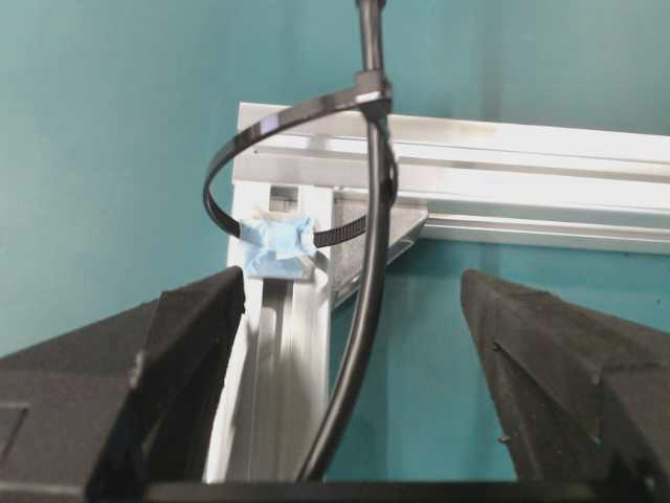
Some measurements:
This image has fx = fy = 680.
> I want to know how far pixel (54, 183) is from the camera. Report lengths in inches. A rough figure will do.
9 in
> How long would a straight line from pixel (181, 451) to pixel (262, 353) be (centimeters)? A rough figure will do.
6 cm
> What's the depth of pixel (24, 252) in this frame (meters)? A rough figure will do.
0.21 m
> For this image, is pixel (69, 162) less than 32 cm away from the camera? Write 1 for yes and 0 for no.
1
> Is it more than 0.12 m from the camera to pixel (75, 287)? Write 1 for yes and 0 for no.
1
